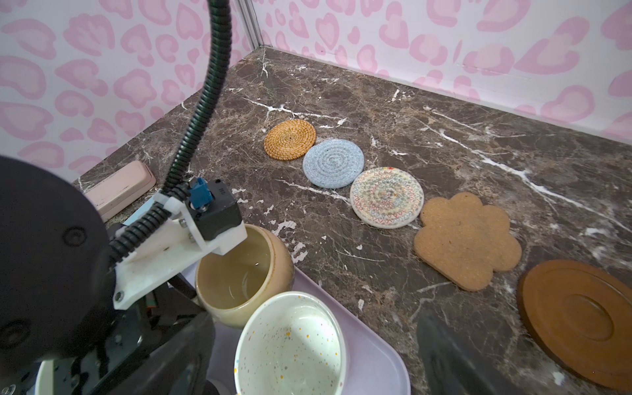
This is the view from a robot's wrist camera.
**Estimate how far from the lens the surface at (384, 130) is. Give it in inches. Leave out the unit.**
16.5

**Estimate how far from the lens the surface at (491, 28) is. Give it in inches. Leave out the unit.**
14.4

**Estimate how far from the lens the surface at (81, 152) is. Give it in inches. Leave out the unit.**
21.3

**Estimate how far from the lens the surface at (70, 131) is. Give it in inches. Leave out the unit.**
20.1

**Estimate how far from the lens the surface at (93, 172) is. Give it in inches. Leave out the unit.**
19.8

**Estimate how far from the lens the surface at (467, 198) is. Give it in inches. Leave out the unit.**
12.3

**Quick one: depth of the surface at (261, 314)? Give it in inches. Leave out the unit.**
7.7

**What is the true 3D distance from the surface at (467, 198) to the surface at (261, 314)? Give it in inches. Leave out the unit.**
11.9

